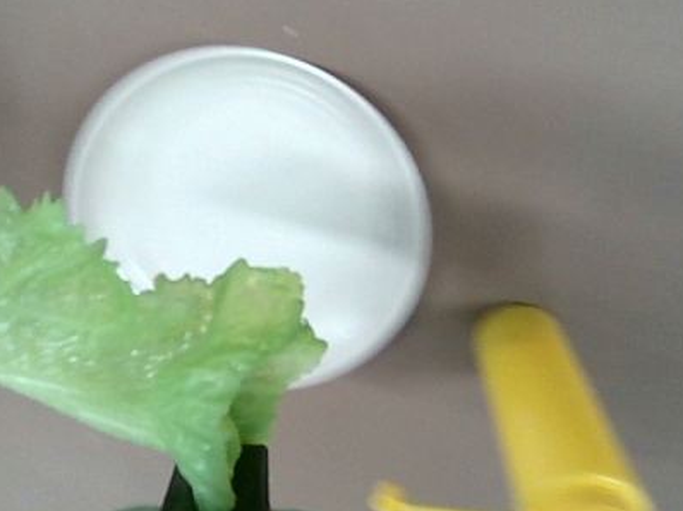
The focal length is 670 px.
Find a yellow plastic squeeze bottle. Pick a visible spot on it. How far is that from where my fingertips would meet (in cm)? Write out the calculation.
Where the fingertips would meet: at (228, 484), depth ≈ 16.4 cm
Yellow plastic squeeze bottle: at (582, 501), depth ≈ 25.0 cm
Forward = object depth - fingertip depth = 25.0 - 16.4 = 8.6 cm
Right of the fingertips ≈ 12.9 cm
Down from the fingertips ≈ 3.9 cm
Straight-line distance = √(forward² + right² + down²) = √(8.6² + 12.9² + 3.9²) = 16.0 cm
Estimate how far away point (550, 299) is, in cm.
37.2
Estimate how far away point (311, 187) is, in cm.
36.5
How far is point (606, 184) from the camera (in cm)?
34.1
